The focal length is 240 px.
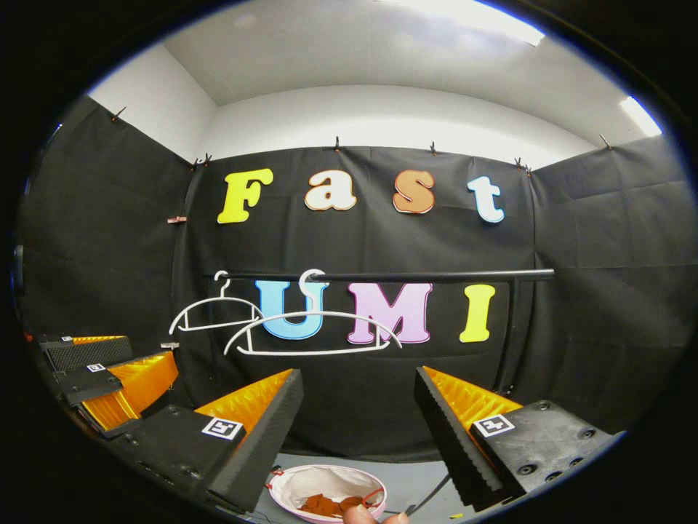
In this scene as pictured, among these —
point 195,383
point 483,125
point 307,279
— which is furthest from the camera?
point 483,125

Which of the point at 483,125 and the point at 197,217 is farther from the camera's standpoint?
the point at 483,125

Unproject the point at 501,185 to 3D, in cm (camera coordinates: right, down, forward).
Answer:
(81.7, -47.5, 100.0)

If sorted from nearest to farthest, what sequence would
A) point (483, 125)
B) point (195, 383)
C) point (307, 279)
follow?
point (307, 279)
point (195, 383)
point (483, 125)

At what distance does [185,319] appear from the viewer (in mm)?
519

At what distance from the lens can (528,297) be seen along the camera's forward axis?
35.45 inches

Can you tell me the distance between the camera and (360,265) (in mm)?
971

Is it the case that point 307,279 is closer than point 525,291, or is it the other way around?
point 307,279

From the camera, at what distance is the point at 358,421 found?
843 millimetres

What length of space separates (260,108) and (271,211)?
1200 millimetres

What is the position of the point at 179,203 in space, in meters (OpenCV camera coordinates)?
(-0.901, -0.358, 0.961)

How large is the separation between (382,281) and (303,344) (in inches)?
27.13

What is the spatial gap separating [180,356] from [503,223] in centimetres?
179.3

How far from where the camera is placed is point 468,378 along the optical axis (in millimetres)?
861

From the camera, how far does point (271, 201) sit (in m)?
1.03

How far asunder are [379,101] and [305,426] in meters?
2.49

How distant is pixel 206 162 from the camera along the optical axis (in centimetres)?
105.4

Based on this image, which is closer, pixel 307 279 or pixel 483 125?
pixel 307 279

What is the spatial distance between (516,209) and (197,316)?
5.690 ft

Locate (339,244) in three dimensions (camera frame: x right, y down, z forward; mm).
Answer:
(-39, -83, 988)

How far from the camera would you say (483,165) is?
1.04 meters

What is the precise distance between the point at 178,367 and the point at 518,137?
3.15 meters

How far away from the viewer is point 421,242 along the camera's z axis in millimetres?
975
